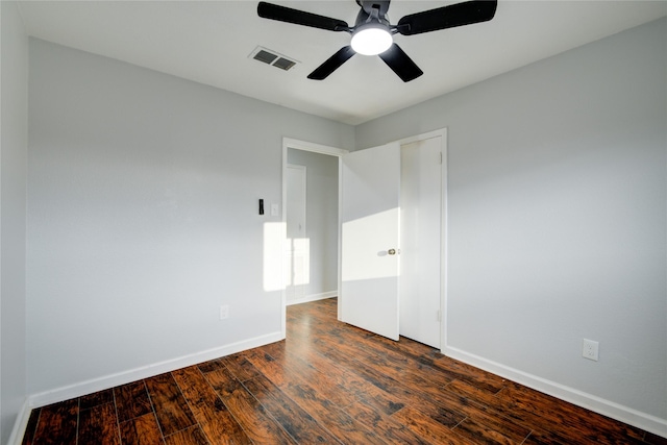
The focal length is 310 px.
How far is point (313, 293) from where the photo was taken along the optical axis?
4738 millimetres

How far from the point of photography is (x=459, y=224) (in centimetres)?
275

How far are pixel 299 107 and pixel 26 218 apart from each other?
2354 mm

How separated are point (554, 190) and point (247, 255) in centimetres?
256

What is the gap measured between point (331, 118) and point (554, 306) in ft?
9.14

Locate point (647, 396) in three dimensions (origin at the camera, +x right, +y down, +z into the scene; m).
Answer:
(1.86, 1.03, 1.83)

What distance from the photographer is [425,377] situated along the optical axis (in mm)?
2402

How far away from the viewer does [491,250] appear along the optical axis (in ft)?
8.30

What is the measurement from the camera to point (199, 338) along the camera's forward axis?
2643 mm

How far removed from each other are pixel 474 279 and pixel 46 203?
321 cm

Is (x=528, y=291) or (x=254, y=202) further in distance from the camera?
(x=254, y=202)

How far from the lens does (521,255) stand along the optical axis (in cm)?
236

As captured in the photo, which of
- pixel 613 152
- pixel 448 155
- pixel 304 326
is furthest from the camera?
pixel 304 326

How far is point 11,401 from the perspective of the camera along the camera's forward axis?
163 cm

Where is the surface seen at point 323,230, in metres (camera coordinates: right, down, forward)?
(-0.16, 0.13, 4.84)

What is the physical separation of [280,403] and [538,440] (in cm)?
153

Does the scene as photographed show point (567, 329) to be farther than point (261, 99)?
No

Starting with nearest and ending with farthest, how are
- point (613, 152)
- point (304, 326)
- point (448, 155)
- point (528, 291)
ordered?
point (613, 152)
point (528, 291)
point (448, 155)
point (304, 326)

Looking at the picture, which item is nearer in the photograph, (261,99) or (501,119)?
(501,119)

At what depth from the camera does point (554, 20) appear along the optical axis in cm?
181

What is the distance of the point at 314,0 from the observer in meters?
1.66

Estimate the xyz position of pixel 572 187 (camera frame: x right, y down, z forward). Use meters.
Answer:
(1.64, -0.24, 2.12)

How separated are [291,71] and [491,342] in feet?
8.91
